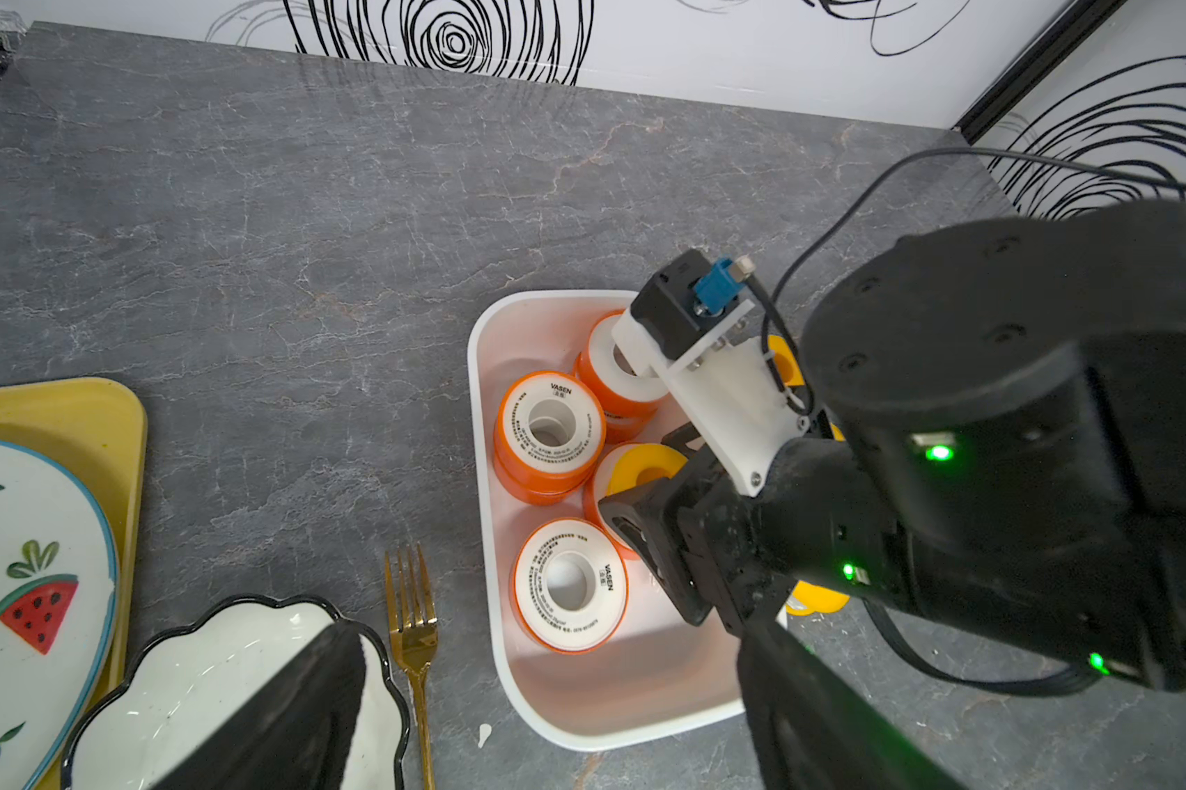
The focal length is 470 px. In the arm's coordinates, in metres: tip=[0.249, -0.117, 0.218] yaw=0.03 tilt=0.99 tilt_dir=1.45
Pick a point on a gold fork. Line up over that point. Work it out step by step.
Gold fork: at (411, 620)
Spot straight below the gripper: (473, 647)
Gap right in the image ~ -0.038 m
Gap up in the image ~ 0.013 m
Image right, in the arm's axes = (cos(yaw), sin(yaw)) = (cos(0.03), sin(0.03)) = (1.000, 0.030)
Image up, in the arm's axes = (-sin(yaw), cos(yaw)) = (-0.030, 1.000)
Move = gap right * image right + gap up * image up = -0.038 * (1.000, 0.030) + 0.013 * (-0.030, 1.000) = (-0.038, 0.012) m
Goal = tip + move = (0.249, -0.117) + (-0.038, 0.012) = (0.211, -0.105) m
Distance to move = sqrt((-0.038)**2 + 0.012**2) = 0.040 m
Already lined up (within 0.02 m)? 0.040 >= 0.02, so no
